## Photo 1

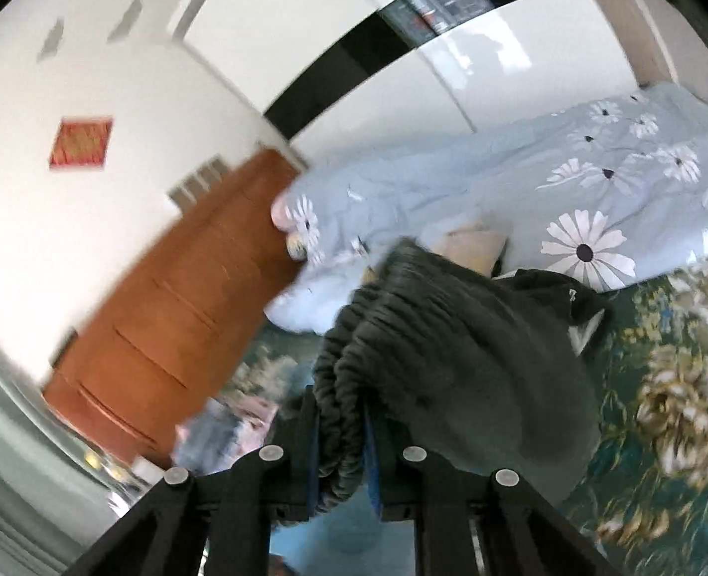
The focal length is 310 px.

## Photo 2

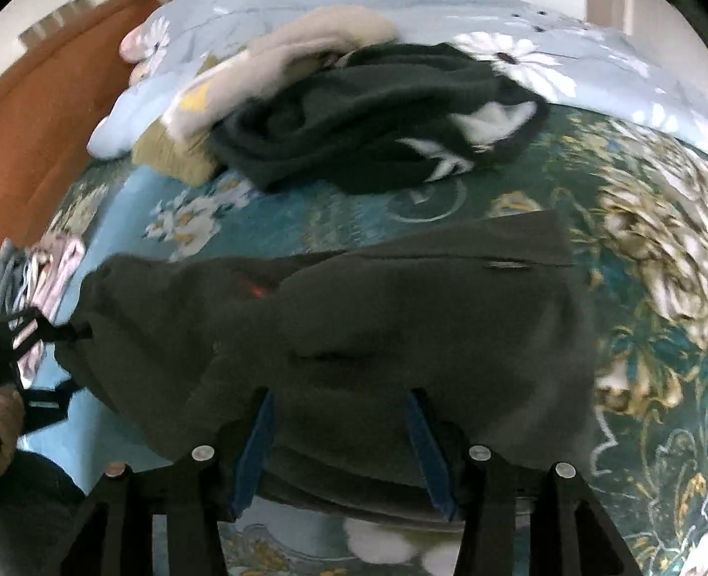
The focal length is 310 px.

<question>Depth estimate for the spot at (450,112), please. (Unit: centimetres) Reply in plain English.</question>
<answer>The camera is 24.9 cm from the spot at (450,112).</answer>
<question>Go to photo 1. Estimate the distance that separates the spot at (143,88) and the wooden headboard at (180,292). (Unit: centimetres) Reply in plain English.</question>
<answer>Straight line: 138.5 cm.</answer>
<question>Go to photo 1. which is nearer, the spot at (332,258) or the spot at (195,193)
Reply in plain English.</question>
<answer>The spot at (332,258) is nearer the lens.</answer>
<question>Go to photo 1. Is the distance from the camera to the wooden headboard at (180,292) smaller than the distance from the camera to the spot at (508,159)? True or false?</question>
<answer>false</answer>
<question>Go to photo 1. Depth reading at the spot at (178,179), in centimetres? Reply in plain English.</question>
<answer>The depth is 138.1 cm.</answer>
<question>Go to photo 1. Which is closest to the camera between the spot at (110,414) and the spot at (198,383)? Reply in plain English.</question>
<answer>The spot at (110,414) is closer.</answer>
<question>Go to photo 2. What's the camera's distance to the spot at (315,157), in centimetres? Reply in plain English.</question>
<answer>Maybe 26.4 cm.</answer>
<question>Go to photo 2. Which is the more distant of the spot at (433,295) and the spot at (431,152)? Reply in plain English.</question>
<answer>Farther: the spot at (431,152)</answer>
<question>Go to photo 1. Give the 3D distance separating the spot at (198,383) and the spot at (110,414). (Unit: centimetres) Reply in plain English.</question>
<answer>Somewhere around 40.9 cm.</answer>
